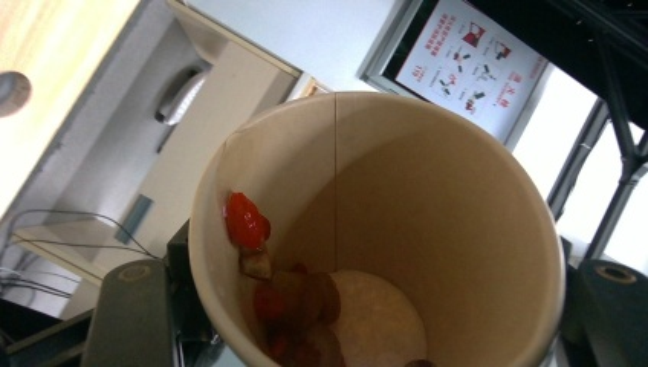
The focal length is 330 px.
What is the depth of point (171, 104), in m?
1.907
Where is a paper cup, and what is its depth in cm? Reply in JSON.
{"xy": [395, 194], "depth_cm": 12.9}
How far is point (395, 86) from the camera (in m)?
1.503
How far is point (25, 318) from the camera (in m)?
1.058
